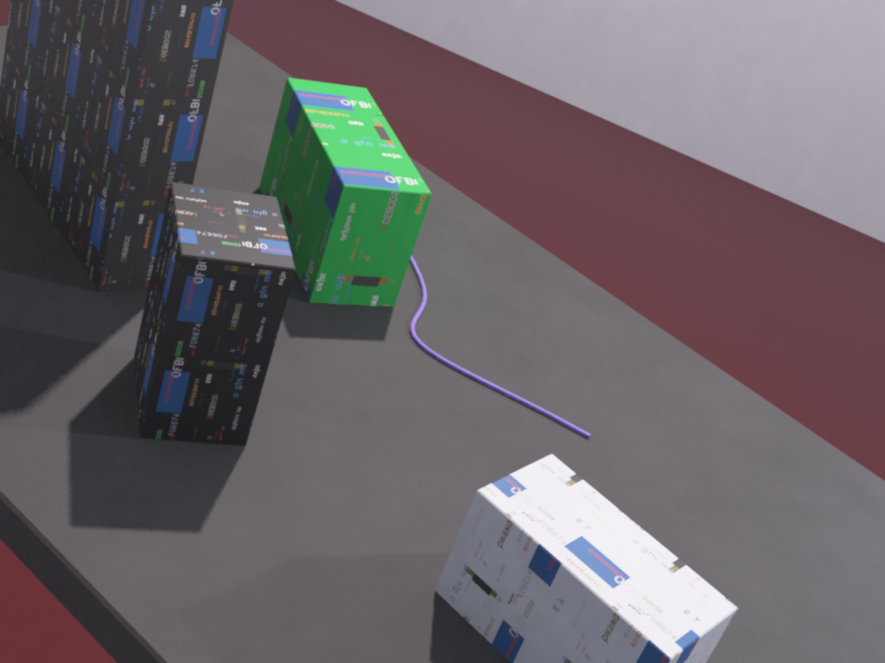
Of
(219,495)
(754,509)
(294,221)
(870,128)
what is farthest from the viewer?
(870,128)

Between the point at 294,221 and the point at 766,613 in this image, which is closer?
the point at 766,613

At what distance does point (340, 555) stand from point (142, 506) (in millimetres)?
112

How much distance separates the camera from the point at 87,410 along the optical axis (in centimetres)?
75.2

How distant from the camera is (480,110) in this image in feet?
12.126

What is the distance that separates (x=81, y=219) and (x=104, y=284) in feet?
0.158

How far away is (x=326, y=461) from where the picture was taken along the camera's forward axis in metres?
0.779

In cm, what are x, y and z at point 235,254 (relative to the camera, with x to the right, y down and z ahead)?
(-11.2, -4.2, 69.4)

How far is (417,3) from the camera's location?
156.82 inches

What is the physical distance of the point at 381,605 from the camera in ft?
2.279

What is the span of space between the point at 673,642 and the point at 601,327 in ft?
1.371

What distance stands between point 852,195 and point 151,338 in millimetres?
3346

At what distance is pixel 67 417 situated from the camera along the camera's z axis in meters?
0.742

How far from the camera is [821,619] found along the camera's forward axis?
79.8 centimetres

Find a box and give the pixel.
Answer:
(343, 193)

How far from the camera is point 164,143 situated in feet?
2.645

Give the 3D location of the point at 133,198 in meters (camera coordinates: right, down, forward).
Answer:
(-0.197, -0.085, 0.819)

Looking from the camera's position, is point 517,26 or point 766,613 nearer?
point 766,613
